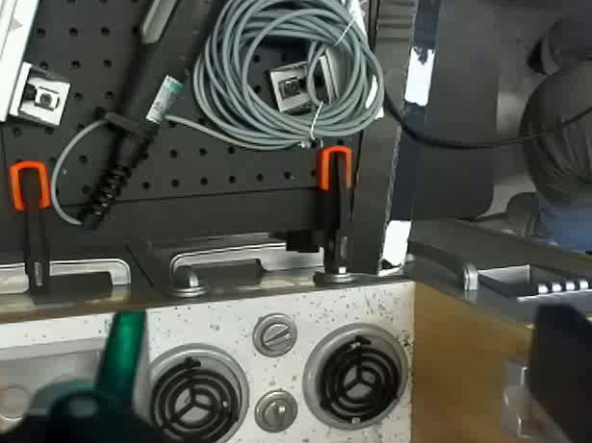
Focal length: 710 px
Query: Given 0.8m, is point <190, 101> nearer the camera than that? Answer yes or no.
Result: yes
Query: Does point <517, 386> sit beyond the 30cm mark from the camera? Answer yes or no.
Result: yes
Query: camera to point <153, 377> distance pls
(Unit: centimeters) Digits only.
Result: 74.2
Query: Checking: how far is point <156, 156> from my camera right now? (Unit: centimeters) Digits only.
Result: 58.3
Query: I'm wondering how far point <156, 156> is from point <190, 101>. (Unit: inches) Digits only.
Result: 2.1
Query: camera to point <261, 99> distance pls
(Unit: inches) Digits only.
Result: 23.7
